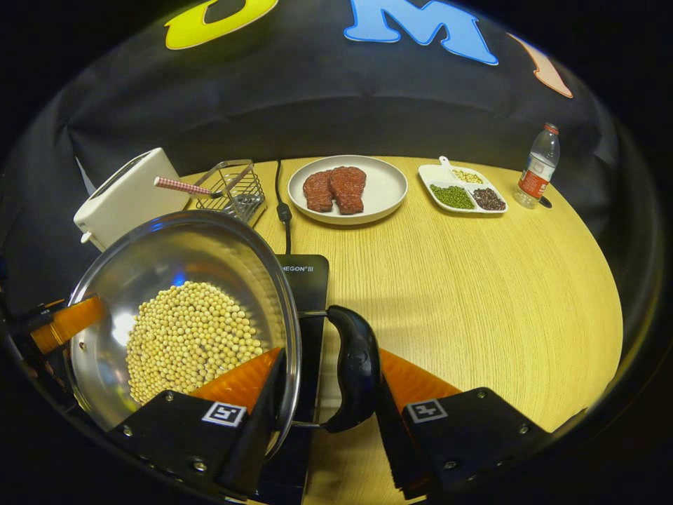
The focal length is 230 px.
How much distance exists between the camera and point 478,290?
0.25 meters

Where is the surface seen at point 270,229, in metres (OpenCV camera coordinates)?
(-0.102, -0.041, 0.341)

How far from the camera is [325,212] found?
351 mm

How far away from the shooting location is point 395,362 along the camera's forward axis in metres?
0.11

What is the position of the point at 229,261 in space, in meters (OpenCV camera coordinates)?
(-0.093, 0.009, 0.182)

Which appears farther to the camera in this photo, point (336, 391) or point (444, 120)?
point (444, 120)

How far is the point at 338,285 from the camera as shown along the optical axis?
0.898ft

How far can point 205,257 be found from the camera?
0.620 ft

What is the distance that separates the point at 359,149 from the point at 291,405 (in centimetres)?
53.7

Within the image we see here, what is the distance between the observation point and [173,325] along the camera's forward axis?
0.559 ft

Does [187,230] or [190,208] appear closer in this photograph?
[187,230]

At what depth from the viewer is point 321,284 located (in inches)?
8.29

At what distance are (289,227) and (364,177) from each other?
191 mm

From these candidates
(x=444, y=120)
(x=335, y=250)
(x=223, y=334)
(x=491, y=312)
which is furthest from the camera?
(x=444, y=120)

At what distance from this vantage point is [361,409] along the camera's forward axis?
8.7 cm

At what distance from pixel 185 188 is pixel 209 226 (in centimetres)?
12.9

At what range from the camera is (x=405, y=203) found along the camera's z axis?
370 millimetres

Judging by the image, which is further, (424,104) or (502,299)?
(424,104)

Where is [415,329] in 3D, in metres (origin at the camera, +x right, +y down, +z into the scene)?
(0.089, 0.095, 0.226)

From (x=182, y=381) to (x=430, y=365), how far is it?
24.3 cm

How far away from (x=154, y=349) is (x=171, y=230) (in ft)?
0.46

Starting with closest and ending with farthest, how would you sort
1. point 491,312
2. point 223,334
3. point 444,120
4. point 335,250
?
1. point 223,334
2. point 491,312
3. point 335,250
4. point 444,120

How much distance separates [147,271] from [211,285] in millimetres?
86
